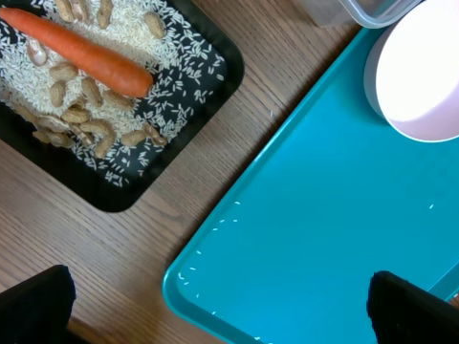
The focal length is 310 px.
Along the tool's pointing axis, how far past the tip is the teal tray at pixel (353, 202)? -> 21.9 cm ahead.
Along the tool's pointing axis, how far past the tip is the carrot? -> 19.7 cm ahead.
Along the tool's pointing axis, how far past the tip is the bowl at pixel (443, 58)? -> 23.3 cm ahead.
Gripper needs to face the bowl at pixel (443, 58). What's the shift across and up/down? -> 20.6 cm to the right and 4.2 cm up to line up with the bowl at pixel (443, 58).
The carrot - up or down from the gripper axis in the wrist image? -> Needs to go up.
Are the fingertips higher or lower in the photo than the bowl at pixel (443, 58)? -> In the photo, the fingertips appear lower than the bowl at pixel (443, 58).
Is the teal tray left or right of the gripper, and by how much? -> 14.4 cm to the right.
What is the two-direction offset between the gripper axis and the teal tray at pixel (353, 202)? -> The in-plane displacement from the gripper axis to the teal tray at pixel (353, 202) amounts to 14.4 cm to the right and 10.5 cm down.
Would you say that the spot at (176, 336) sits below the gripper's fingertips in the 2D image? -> Yes.
